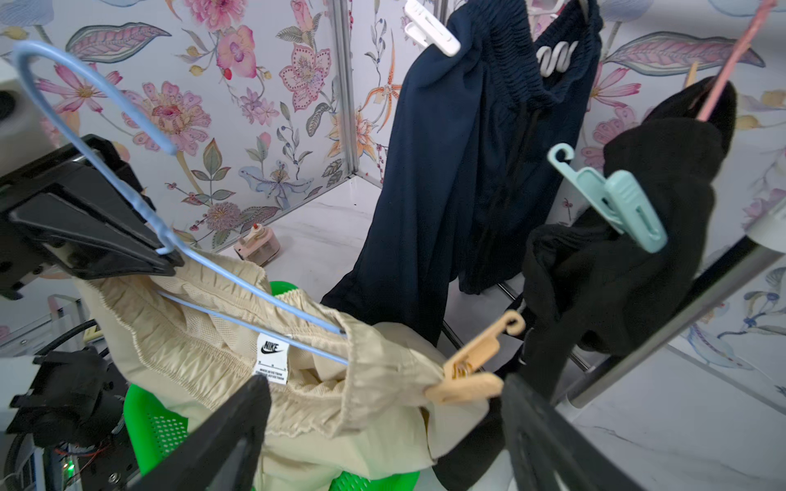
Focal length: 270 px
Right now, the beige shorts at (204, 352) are 234 mm from the gripper tips.
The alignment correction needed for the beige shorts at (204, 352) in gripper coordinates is 166 mm to the left and 115 mm down.
